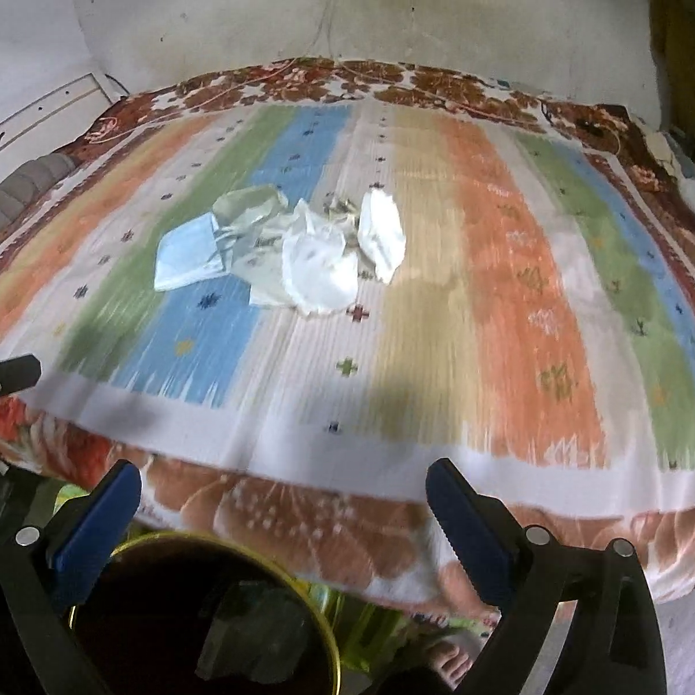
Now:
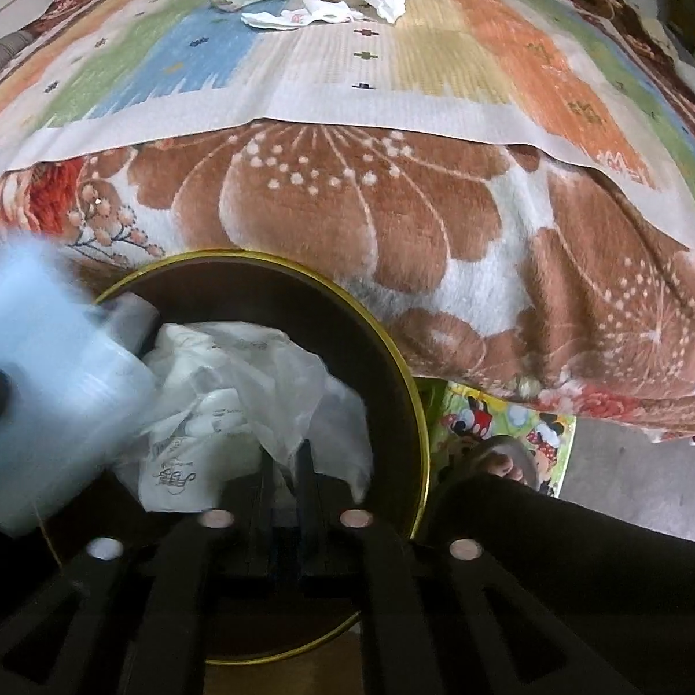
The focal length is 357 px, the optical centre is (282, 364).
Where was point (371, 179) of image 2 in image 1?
[318, 533]
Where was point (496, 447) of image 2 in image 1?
[446, 637]
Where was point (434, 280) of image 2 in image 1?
[362, 585]
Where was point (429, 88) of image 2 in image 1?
[389, 427]
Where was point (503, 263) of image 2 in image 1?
[415, 579]
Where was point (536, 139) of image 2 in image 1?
[472, 476]
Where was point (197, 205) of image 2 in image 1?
[197, 517]
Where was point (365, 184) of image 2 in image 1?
[313, 536]
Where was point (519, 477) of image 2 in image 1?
[464, 659]
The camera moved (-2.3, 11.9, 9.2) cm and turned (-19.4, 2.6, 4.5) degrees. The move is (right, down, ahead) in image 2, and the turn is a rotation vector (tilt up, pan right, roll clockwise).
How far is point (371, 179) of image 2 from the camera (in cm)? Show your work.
Same point in image 1: (318, 533)
Lens distortion: too large to triangulate
Estimated depth: about 14.8 cm
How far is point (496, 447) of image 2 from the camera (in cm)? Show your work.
Same point in image 1: (446, 637)
Lens distortion: too large to triangulate
Estimated depth: about 34.8 cm
